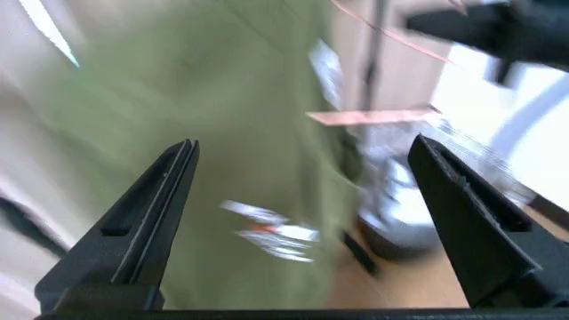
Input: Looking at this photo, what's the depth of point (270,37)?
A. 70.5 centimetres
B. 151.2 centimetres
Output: A
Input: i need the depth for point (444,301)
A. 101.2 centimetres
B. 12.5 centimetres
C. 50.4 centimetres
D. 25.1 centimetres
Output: A
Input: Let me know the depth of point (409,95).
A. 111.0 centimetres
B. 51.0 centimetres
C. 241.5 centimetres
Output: A
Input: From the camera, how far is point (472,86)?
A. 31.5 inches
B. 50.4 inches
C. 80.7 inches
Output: B
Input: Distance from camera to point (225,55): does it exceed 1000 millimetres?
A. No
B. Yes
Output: A
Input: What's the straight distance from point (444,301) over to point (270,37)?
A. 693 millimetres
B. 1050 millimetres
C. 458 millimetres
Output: B
